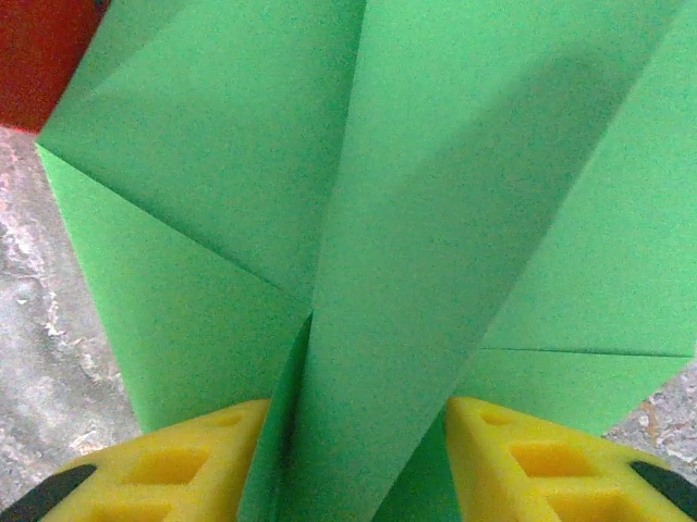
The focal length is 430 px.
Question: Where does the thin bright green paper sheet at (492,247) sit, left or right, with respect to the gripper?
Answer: right

